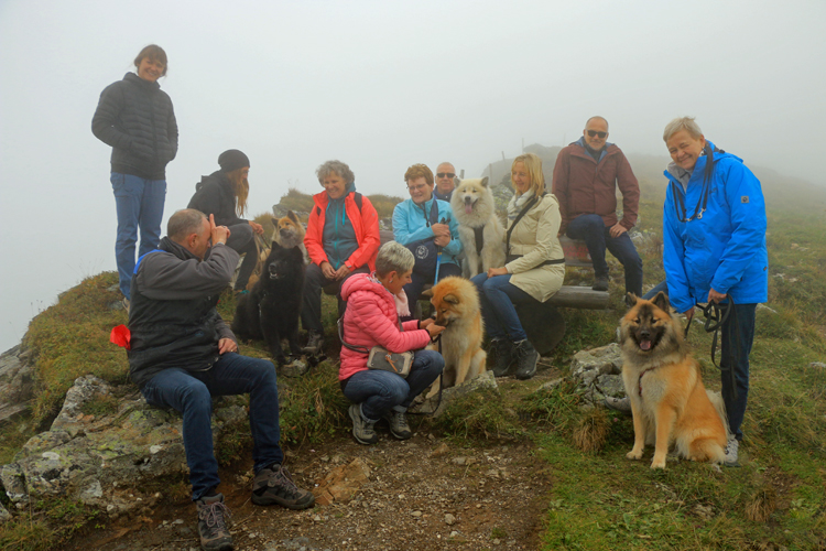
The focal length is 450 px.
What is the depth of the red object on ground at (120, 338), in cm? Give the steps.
Edge pixels: (123, 324), (123, 348)
True size ~ 16.2 cm
Size in pixels = 348 - 324 = 24 px
Distance from the camera = focal length * true size / size in pixels = 450 * 16.2 / 24 = 303.8 cm
